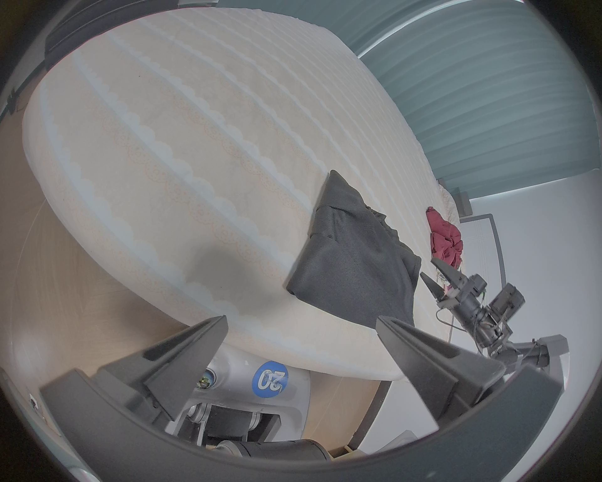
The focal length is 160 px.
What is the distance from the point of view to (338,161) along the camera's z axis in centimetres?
26.3

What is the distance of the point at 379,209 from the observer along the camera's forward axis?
0.324 m

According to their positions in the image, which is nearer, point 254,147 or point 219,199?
point 219,199

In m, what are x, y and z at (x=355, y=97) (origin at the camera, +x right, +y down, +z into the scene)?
(0.171, -0.448, 0.390)

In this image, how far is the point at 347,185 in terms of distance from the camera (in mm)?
235

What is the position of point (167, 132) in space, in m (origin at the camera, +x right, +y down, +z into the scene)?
(-0.135, -0.110, 0.116)

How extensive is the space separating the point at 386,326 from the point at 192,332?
10.5 centimetres

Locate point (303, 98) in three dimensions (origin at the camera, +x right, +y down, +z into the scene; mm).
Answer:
(5, -264, 241)

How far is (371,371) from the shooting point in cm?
25.8

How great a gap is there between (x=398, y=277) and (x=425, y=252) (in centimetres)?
35.6

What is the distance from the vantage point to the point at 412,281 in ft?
1.059

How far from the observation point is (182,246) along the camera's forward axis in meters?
0.121

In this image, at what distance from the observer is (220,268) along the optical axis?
0.452 ft

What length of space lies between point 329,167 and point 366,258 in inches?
6.16

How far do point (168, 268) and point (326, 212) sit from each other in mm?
183

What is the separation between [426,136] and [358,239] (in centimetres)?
165.6

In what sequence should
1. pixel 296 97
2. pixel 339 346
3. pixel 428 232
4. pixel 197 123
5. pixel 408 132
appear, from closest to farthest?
pixel 197 123 < pixel 339 346 < pixel 296 97 < pixel 428 232 < pixel 408 132

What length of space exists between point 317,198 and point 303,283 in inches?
4.57

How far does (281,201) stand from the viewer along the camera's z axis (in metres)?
0.185

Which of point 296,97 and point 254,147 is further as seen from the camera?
point 296,97

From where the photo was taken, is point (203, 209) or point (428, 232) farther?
point (428, 232)

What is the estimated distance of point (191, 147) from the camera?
13.1cm

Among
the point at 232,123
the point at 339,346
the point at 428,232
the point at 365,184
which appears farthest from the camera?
the point at 428,232
